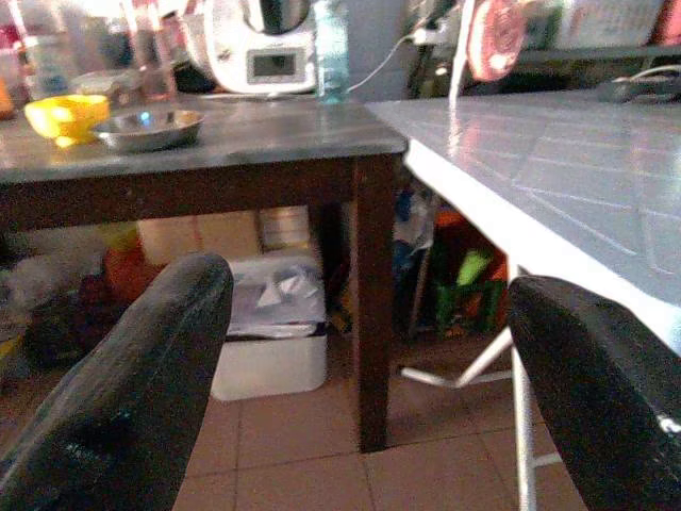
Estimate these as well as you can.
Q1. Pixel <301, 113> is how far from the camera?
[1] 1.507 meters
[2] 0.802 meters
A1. 2

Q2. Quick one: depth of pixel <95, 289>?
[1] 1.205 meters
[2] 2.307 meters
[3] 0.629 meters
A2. 1

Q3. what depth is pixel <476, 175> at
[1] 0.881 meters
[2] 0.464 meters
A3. 2

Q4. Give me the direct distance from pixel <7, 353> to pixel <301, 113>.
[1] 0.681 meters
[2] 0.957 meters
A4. 2

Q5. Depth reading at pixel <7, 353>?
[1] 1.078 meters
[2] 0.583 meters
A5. 1

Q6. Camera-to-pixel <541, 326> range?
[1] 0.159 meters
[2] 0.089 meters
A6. 2

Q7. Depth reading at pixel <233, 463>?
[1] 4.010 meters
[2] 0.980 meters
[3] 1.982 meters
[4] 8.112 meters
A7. 2

